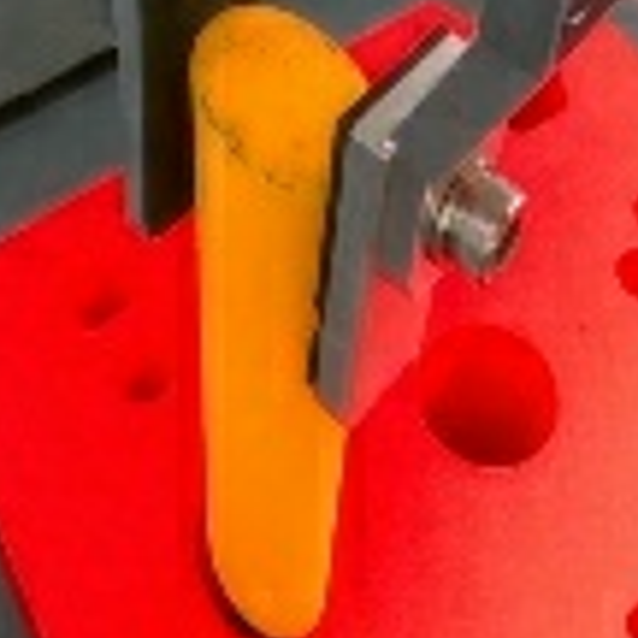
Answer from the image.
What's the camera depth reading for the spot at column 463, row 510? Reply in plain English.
Looking through the camera, the spot at column 463, row 510 is about 8.8 inches away.
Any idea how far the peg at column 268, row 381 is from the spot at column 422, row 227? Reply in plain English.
The direct distance between the peg at column 268, row 381 and the spot at column 422, row 227 works out to 1.8 inches.
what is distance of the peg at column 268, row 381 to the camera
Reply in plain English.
The peg at column 268, row 381 has a depth from the camera of 6.0 inches.
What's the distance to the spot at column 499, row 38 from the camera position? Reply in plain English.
The camera sees the spot at column 499, row 38 at a depth of 4.6 inches.
